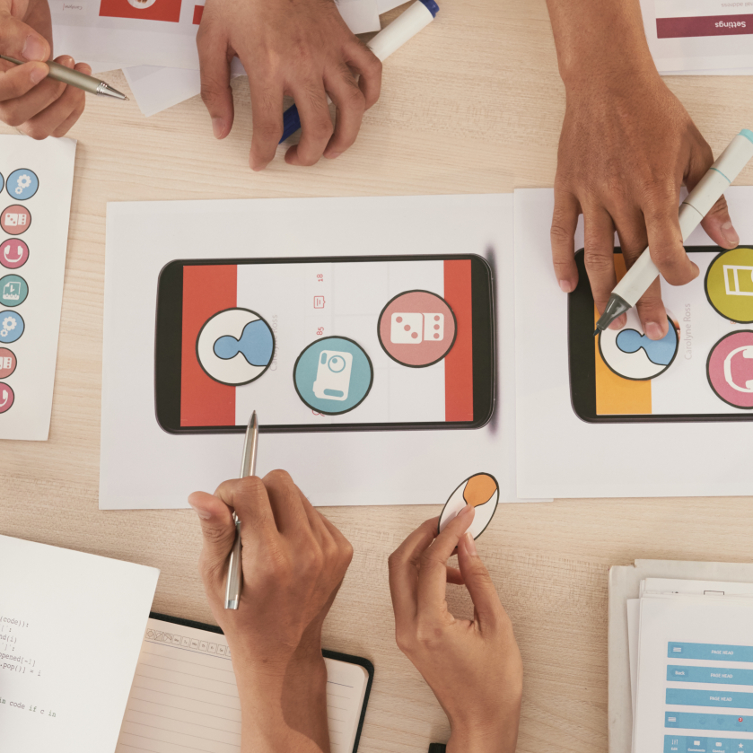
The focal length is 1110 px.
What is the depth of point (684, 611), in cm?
66.8
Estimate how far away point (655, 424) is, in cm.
69.1
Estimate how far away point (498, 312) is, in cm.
70.8
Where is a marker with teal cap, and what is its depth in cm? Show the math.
Position in the image: (686, 223)
Edges: (596, 331), (752, 132)
Size in the image = √((752 − 596)² + (331 − 132)²) = 253 px
Physical size ≈ 15.5 cm
Depth = focal length × physical size / size in the image = 1110 × 15.5 / 253 = 68.0 cm
